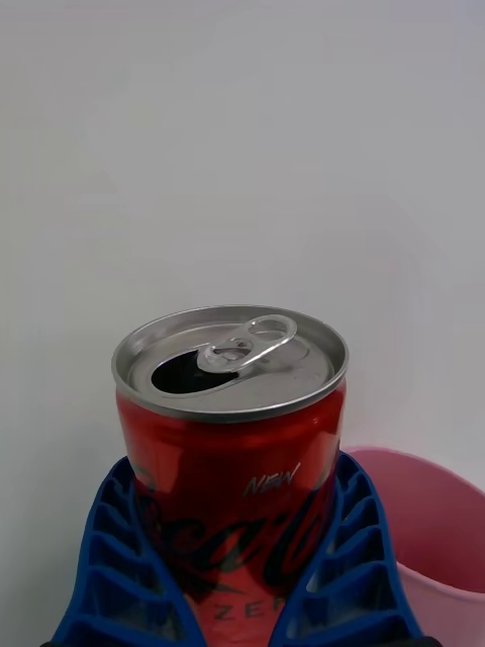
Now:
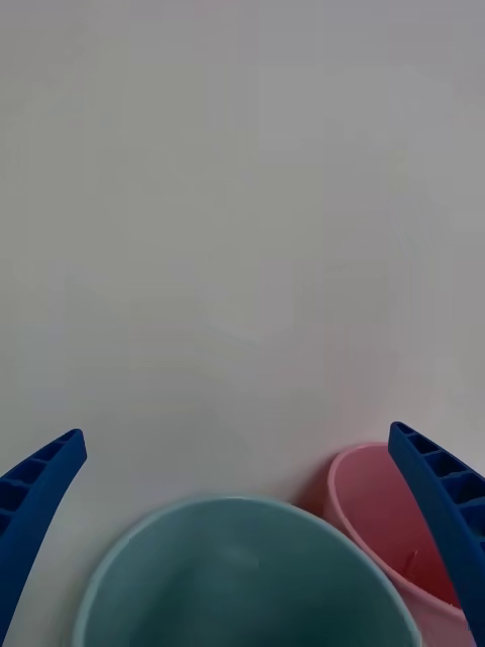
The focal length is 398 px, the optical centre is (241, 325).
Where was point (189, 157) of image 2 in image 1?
[211, 203]
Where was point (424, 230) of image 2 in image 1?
[409, 260]
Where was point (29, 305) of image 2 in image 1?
[82, 321]
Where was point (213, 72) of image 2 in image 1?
[231, 137]
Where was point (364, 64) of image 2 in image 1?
[354, 125]
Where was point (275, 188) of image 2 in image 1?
[279, 226]
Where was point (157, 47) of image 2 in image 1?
[188, 120]
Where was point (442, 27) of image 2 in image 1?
[419, 94]
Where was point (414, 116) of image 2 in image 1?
[398, 165]
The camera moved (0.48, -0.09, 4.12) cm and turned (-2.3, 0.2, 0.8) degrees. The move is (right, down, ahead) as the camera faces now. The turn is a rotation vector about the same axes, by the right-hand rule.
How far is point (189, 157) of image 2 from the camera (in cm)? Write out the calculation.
Match in image 1: (211, 203)
Lens distortion: small
Corrected for the turn = (211, 203) rotated by (2.3, -0.2, -0.8) degrees = (207, 186)
Disparity in y = 186 − 157 = 29 px
Pixels from centre = 186 − 325 = -139 px
Depth = (focal length × move down − pixels from centre × move ahead) ÷ disparity = (398 × (-0.09) − (-139) × 4.12) ÷ 29 = (-35.82 − (-572.68)) ÷ 29 = 536.86 ÷ 29 = 18.5 cm
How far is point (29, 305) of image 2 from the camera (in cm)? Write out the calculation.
Match in image 1: (82, 321)
Lens distortion: small
Corrected for the turn = (82, 321) rotated by (2.3, -0.2, -0.8) degrees = (80, 307)
Disparity in x = 80 − 29 = 51 px
Pixels from centre = 80 − 241 = -161 px
Depth = (focal length × move right − pixels from centre × move ahead) ÷ disparity = (398 × 0.48 − (-161) × 4.12) ÷ 51 = (191.04 − (-663.32)) ÷ 51 = 854.36 ÷ 51 = 16.8 cm
